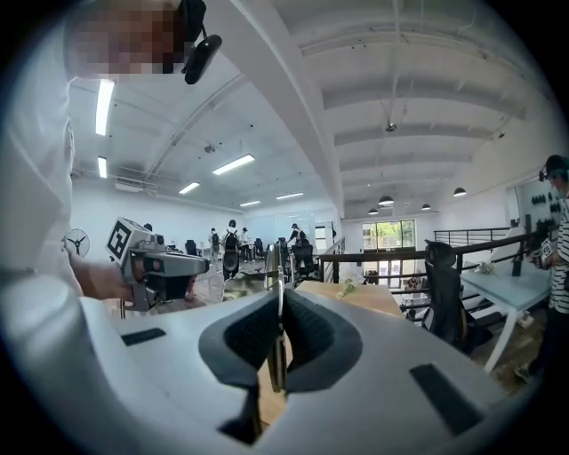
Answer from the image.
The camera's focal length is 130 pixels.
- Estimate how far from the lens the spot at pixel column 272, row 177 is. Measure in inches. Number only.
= 193.2
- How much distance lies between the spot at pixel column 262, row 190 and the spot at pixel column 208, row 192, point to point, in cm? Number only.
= 243.1
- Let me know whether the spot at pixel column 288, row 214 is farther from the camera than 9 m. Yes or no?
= no
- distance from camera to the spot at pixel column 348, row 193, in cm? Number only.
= 590.2
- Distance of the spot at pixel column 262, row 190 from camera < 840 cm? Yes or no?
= yes
